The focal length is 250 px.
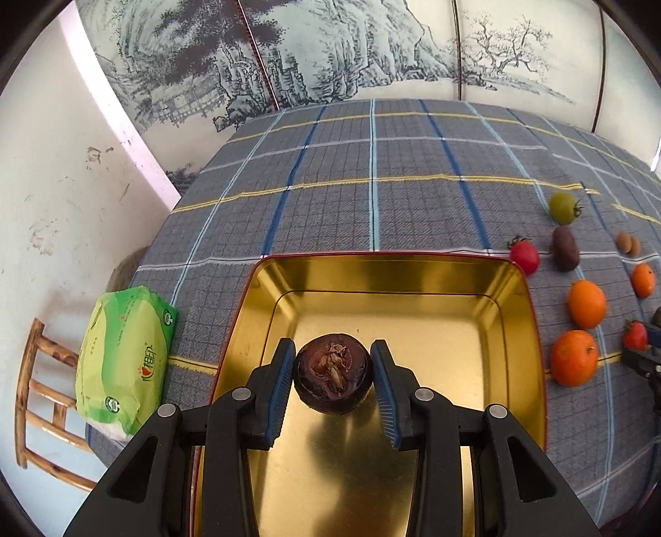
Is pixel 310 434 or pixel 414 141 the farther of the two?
pixel 414 141

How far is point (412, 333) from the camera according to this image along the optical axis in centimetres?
16.9

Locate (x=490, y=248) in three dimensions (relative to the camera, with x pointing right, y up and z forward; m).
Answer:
(0.141, 0.028, 0.192)

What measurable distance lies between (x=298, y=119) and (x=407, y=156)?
27.9cm

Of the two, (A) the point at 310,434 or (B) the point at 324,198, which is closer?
(A) the point at 310,434

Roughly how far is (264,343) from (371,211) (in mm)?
158

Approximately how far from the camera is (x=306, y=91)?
519 mm

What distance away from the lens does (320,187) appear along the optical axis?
281 millimetres

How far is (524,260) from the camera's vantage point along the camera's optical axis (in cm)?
15.8

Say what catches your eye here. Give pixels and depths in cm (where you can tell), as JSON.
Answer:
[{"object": "wooden chair", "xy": [37, 397]}, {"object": "dark brown round fruit", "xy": [331, 378], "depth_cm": 9.6}, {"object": "gold-lined red toffee tin", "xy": [533, 331], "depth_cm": 10.5}, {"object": "green tissue pack", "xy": [124, 364], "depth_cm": 14.3}]

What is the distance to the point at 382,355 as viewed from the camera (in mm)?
99

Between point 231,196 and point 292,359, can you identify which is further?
point 231,196

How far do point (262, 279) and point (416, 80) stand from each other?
0.639 m

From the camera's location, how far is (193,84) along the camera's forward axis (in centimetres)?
46.4

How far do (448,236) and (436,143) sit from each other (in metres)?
0.185

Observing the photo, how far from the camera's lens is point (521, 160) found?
255mm

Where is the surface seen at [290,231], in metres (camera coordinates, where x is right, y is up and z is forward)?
(-0.041, 0.048, 0.249)

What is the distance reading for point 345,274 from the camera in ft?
0.567
